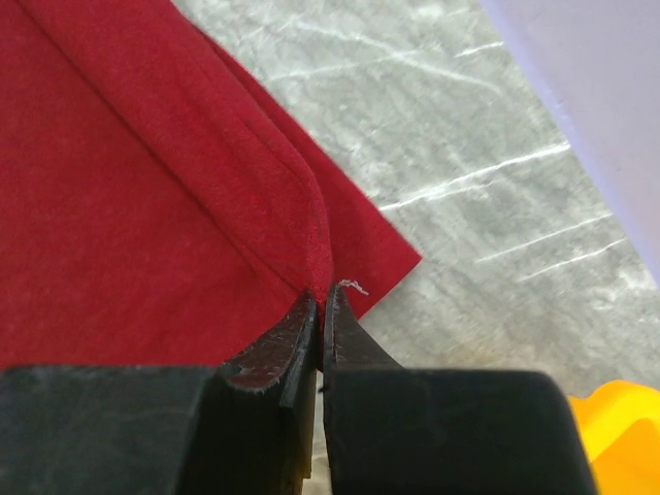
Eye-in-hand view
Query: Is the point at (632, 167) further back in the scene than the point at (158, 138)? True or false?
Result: True.
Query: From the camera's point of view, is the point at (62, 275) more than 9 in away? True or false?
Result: False.
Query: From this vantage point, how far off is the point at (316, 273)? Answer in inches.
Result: 6.3 in.
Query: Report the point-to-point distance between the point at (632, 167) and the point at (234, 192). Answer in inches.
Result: 8.3 in.
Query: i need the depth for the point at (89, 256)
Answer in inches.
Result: 6.6 in.
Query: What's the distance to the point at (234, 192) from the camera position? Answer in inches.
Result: 6.8 in.
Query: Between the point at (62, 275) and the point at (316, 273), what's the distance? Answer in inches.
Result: 4.2 in.
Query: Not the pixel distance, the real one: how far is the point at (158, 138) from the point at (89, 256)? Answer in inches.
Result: 2.3 in.
